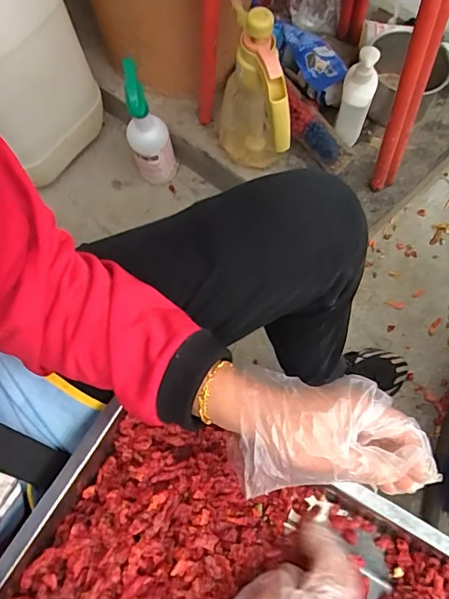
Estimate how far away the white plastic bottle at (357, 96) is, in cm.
79.9
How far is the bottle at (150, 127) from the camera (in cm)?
81.4
